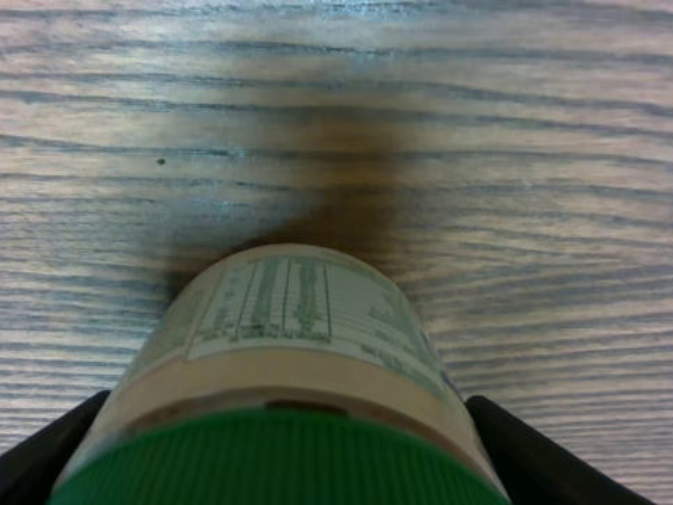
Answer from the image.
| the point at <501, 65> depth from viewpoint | 10 cm |
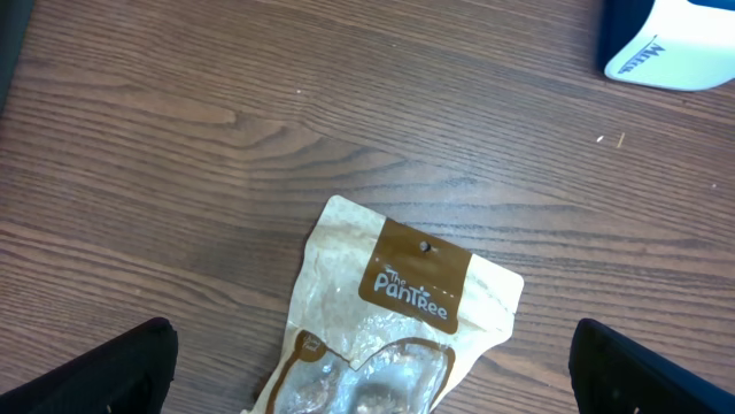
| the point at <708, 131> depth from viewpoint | 29 cm |
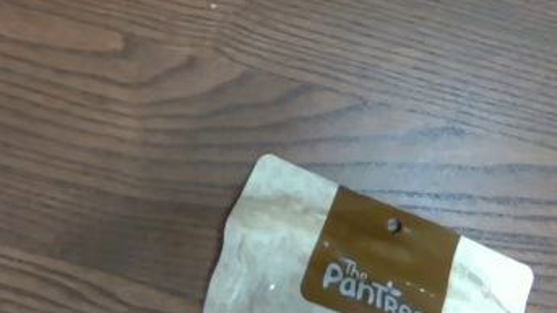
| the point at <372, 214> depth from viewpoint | 27 cm |
